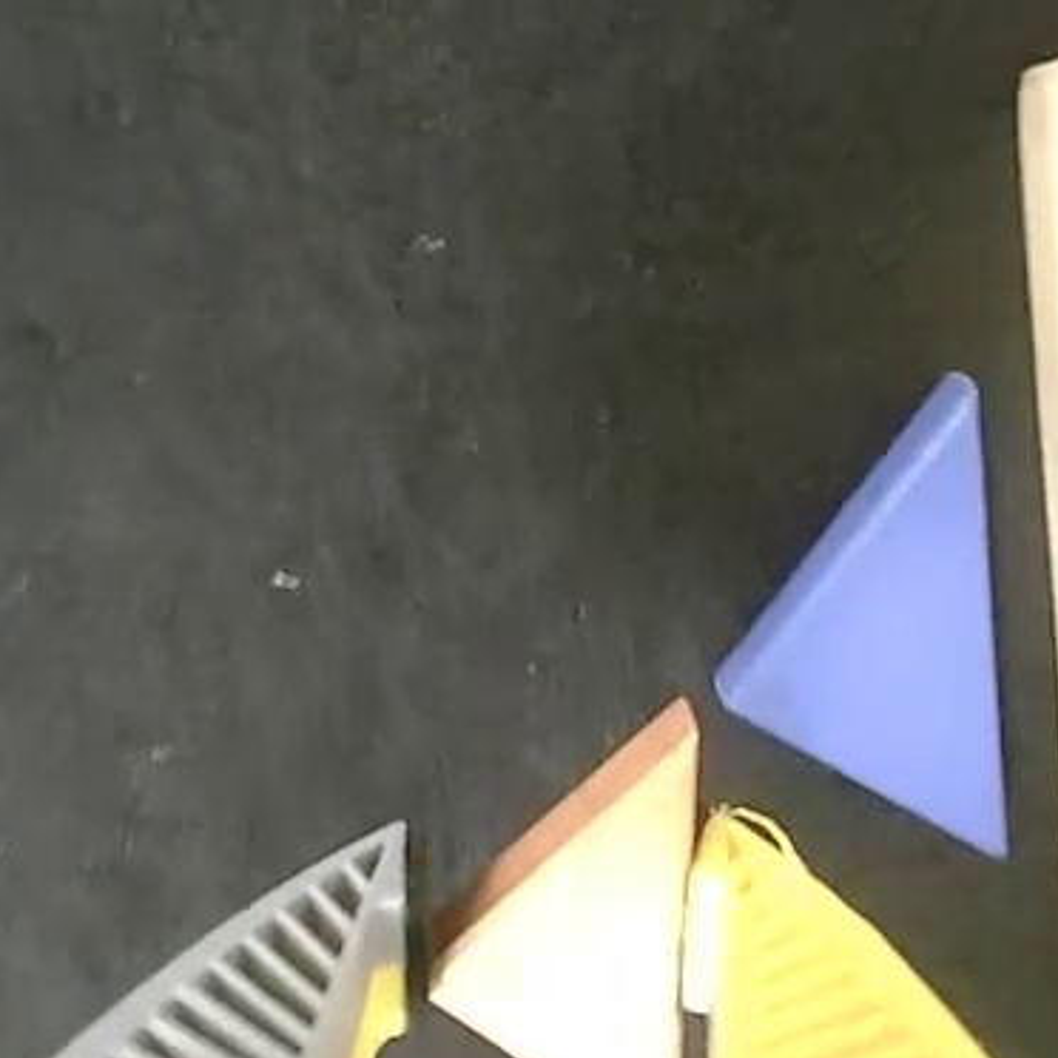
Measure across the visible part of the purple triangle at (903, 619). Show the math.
Actual size ≈ 2.9 cm
Endpoints: (749, 629), (993, 614)
Size in pixels = √((993 - 749)² + (629 - 614)²) = 244 px
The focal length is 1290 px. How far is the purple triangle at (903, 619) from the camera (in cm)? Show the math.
Distance = focal length × actual size / size in pixels = 1290 × 2.9 / 244 = 15.3 cm
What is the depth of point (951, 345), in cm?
14.8
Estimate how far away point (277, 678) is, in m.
0.17
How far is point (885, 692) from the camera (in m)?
0.16
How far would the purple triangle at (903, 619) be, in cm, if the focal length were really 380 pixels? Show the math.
Distance = focal length × actual size / size in pixels = 380 × 2.9 / 244 = 4.5 cm
